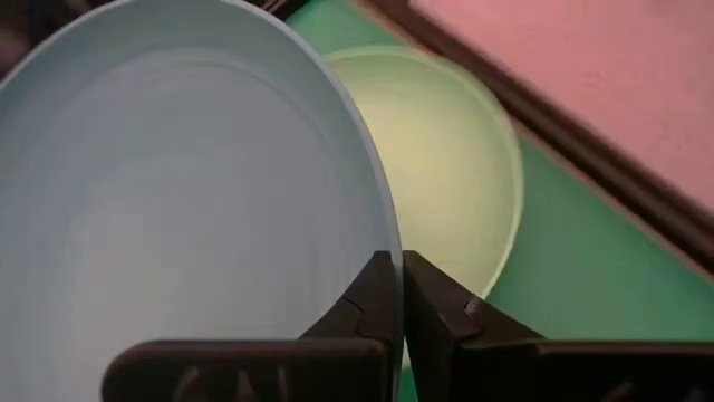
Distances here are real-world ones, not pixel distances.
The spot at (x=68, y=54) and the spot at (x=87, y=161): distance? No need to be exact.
about 43 millimetres
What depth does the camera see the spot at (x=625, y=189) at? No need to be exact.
about 213 millimetres
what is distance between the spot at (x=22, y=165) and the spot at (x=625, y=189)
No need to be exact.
about 306 millimetres
